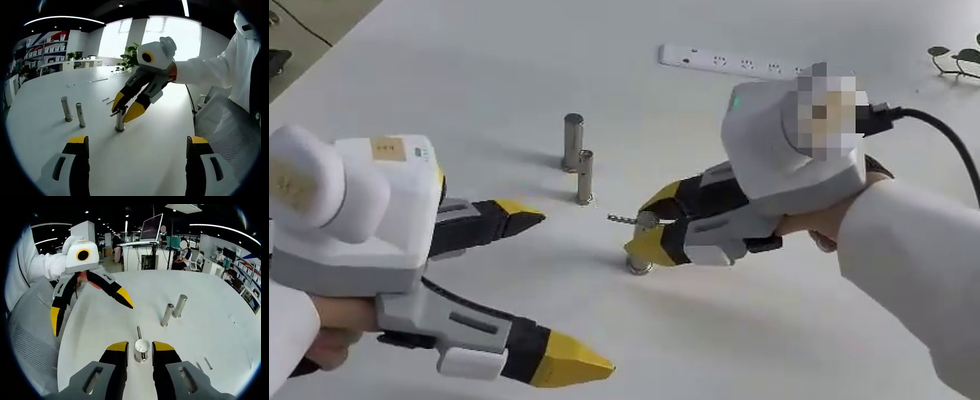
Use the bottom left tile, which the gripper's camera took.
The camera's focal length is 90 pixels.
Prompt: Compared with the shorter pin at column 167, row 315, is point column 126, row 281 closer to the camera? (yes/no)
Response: no

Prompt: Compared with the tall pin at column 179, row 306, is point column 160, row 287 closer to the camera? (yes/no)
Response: no

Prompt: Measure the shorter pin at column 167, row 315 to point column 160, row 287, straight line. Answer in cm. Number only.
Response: 19.4

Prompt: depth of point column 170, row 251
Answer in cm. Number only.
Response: 140.4

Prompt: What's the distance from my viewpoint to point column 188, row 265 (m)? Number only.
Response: 1.761

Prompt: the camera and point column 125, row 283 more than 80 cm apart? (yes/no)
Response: no

